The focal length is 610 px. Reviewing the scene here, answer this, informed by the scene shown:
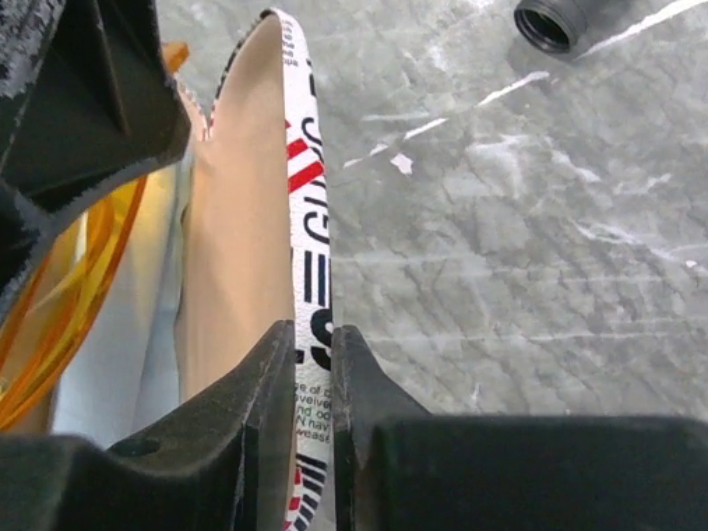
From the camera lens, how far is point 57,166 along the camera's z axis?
0.108m

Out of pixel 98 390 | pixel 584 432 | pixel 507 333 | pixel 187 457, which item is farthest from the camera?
pixel 507 333

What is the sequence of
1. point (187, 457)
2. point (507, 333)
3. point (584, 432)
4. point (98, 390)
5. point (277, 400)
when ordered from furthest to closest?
point (507, 333) → point (98, 390) → point (277, 400) → point (187, 457) → point (584, 432)

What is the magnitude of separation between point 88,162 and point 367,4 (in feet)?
0.507

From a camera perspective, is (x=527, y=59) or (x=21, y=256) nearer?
(x=21, y=256)

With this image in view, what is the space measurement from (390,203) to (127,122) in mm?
113

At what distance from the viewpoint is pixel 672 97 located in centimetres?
21.8

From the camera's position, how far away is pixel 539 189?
0.717 ft

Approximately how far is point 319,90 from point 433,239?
0.073 m

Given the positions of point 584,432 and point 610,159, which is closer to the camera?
point 584,432

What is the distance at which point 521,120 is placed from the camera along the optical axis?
0.730 feet

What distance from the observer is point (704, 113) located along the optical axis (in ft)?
0.708

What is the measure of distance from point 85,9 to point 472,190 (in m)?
0.150

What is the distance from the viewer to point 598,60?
222 millimetres

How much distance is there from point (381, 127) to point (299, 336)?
0.117 m

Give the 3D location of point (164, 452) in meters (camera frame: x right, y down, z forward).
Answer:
(-0.023, 0.022, 0.073)

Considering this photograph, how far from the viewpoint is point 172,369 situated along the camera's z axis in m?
0.208

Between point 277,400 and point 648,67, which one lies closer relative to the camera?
point 277,400

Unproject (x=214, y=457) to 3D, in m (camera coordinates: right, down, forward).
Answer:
(-0.015, 0.021, 0.065)

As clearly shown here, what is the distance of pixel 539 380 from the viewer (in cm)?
21.0

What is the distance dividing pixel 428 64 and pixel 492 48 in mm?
25

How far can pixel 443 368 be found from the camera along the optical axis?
8.41 inches

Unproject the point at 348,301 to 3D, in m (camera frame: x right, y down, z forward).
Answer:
(-0.002, 0.013, 0.220)
